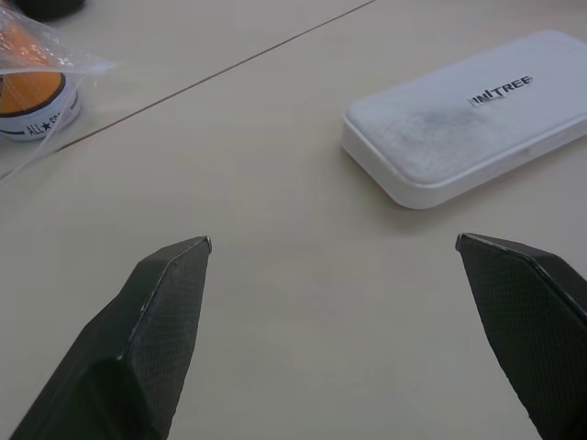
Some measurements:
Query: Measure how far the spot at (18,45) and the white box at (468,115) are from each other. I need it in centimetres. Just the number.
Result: 30.8
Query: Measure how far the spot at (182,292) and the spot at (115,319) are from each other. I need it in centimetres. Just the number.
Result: 1.8
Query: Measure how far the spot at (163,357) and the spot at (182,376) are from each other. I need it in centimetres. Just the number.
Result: 1.2
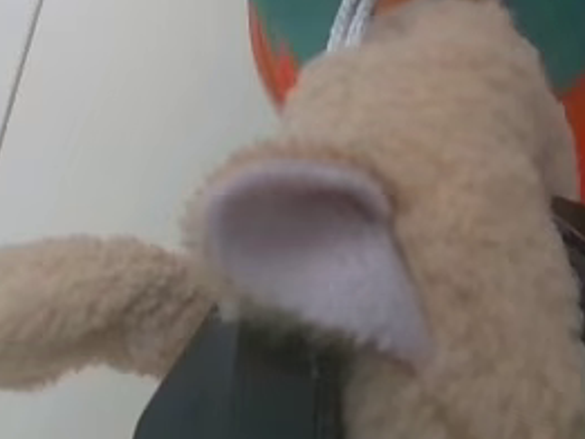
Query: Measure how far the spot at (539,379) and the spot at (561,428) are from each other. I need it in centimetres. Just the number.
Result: 0.4
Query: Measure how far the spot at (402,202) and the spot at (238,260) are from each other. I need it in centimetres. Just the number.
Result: 1.3
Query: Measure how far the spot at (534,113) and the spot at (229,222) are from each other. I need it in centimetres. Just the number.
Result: 3.2
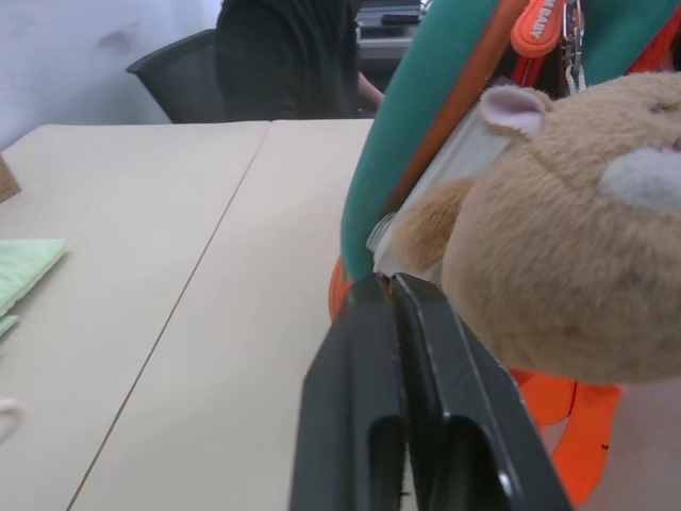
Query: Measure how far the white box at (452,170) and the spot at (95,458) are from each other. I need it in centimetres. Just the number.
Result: 29.4
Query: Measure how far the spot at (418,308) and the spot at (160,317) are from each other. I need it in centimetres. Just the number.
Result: 34.7
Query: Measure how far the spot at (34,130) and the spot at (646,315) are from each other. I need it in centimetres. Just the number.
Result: 93.3
